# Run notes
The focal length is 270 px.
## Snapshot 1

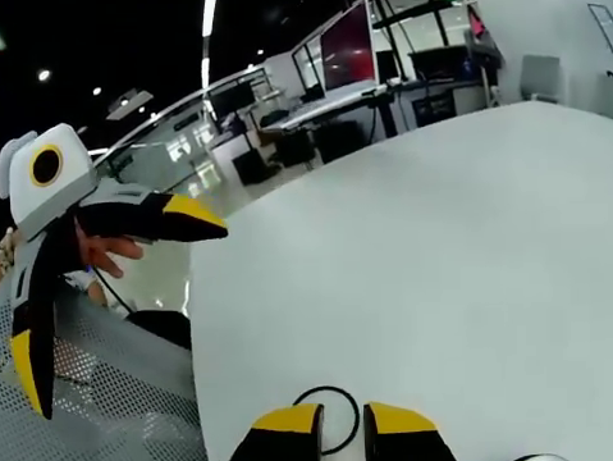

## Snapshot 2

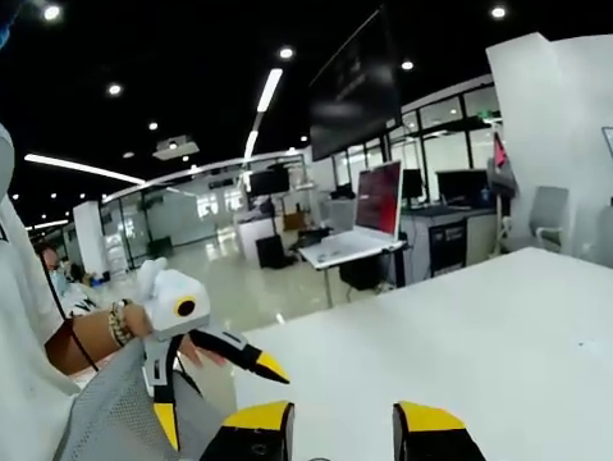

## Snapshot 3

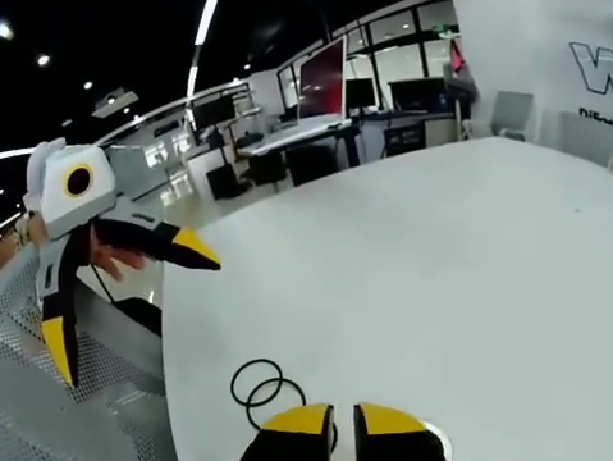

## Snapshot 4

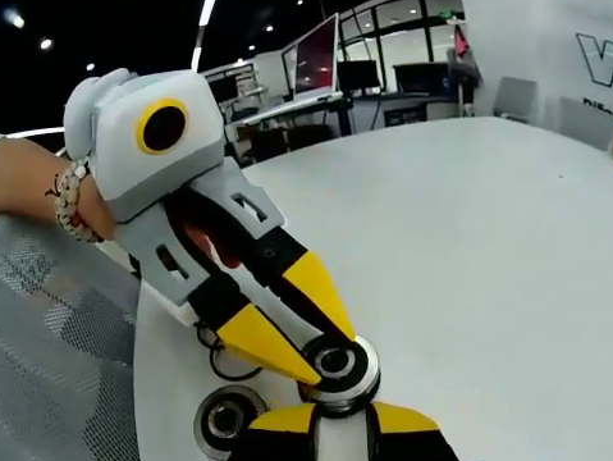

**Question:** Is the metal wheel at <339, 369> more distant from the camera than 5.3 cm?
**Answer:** Yep

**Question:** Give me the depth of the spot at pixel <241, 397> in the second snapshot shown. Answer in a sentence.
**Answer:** The range from the camera to the spot at pixel <241, 397> in the second snapshot shown is 36.9 cm.

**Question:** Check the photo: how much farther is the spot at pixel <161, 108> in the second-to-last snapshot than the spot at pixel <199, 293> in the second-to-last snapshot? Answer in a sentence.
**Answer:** The extra depth of the spot at pixel <161, 108> in the second-to-last snapshot over the spot at pixel <199, 293> in the second-to-last snapshot is 430.5 cm.

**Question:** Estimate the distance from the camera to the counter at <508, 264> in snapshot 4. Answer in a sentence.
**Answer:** Looking through the camera, the counter at <508, 264> in snapshot 4 is about 16.4 cm away.

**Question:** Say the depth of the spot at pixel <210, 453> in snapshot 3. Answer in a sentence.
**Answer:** The estimated depth of the spot at pixel <210, 453> in snapshot 3 from the camera is 12.8 cm.

